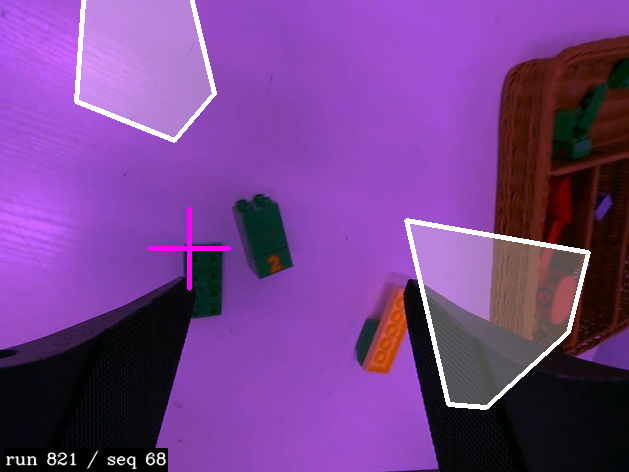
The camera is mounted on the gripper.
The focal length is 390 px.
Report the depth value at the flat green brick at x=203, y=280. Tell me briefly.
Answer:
Approximately 32.0 cm.
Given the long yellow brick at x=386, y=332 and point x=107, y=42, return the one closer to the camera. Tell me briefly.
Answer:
That would be point x=107, y=42.
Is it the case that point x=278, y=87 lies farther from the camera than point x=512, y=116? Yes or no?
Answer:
no
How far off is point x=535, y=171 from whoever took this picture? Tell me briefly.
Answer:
About 40.5 cm from the camera.
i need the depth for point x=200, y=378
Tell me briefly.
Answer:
35.3 cm.
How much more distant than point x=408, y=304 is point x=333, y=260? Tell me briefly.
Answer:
23.9 cm behind.
